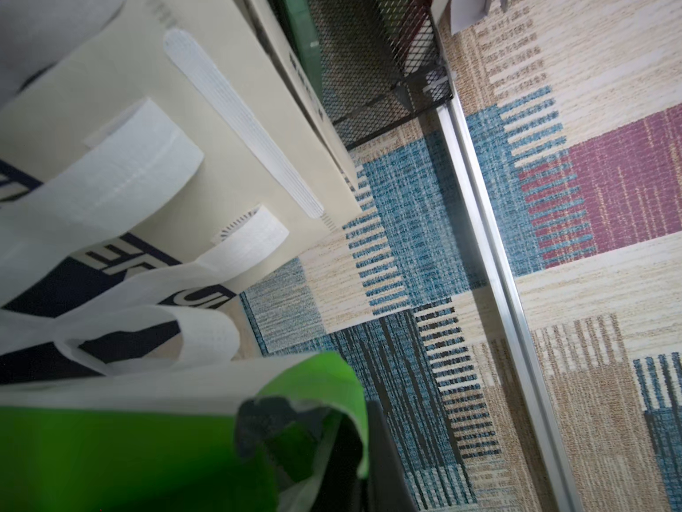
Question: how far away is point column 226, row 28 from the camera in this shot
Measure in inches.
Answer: approx. 4.0in

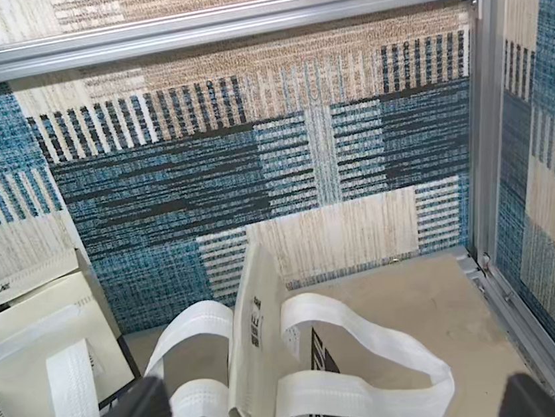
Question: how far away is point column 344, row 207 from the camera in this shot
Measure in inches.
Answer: approx. 26.1in

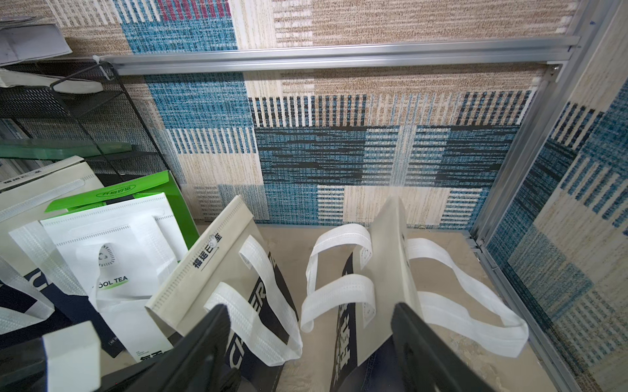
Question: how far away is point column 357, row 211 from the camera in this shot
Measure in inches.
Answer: approx. 23.8in

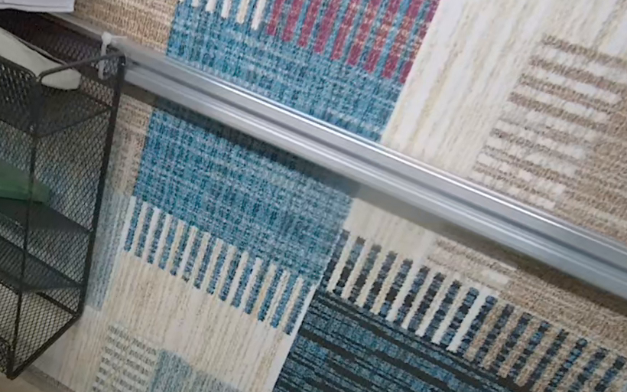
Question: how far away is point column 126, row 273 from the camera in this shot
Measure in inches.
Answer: approx. 21.6in

